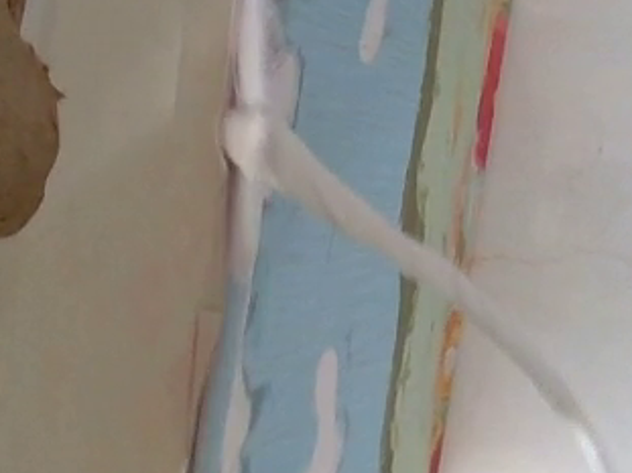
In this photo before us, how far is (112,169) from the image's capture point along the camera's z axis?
35.8 cm

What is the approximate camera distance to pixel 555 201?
1.014ft

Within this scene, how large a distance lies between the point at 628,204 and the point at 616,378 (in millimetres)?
64

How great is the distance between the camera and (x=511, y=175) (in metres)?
0.314

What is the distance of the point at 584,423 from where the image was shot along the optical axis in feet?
1.009

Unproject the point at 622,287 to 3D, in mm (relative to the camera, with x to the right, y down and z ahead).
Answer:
(109, 19, 304)

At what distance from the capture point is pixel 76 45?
35.9cm

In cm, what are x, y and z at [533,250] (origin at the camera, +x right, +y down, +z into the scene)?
(8.0, 0.6, 31.2)

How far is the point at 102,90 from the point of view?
1.171ft

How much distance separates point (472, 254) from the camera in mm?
318

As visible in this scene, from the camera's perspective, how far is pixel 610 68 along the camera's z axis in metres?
0.302

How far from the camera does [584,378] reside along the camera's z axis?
309 millimetres

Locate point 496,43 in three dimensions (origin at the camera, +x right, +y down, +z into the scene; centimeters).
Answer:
(6.3, -6.8, 30.2)
